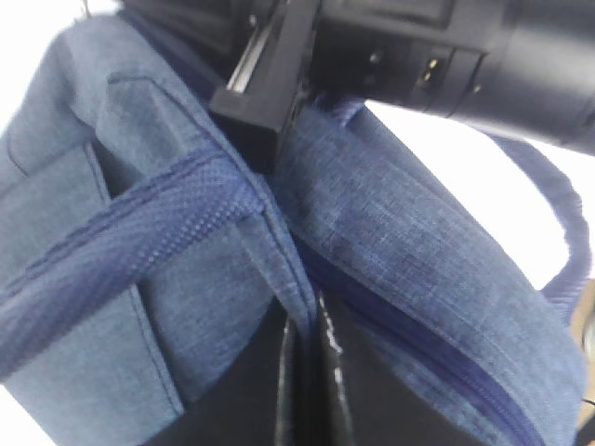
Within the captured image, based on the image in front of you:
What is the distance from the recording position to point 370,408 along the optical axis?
0.069 metres

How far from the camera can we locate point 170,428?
0.064 metres

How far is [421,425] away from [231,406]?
0.092 ft

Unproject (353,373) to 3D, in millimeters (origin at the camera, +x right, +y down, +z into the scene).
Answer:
(10, 29, 80)

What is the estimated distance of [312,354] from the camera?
9.8 centimetres

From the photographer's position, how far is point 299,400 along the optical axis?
92 millimetres

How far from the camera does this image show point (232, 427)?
0.209ft

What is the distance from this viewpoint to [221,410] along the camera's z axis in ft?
0.225

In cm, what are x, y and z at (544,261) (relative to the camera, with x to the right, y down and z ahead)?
(23.4, 5.1, 43.8)

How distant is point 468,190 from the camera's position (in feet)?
1.301

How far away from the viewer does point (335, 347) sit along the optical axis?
0.294 feet

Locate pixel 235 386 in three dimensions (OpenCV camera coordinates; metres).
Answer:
(-0.010, 0.029, 0.076)

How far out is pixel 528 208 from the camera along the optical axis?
1.413 feet
